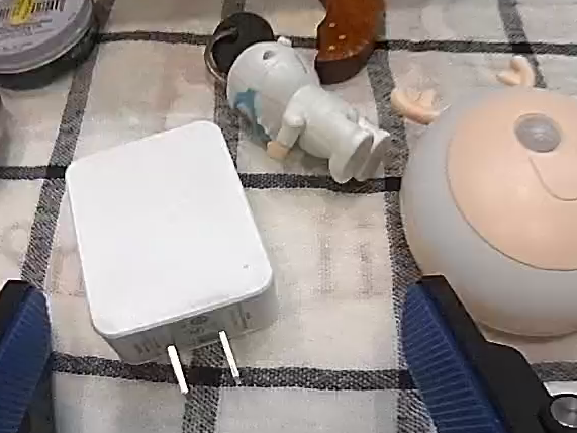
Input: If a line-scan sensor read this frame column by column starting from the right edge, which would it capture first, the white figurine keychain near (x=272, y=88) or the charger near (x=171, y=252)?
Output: the white figurine keychain
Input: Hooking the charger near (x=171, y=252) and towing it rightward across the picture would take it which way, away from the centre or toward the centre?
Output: toward the centre
